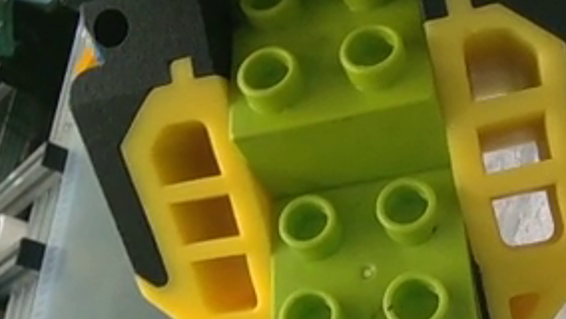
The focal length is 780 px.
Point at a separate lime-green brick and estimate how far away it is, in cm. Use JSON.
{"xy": [333, 106], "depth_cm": 11.5}
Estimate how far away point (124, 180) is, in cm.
12.7
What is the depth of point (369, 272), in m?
0.120
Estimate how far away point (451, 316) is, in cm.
11.2
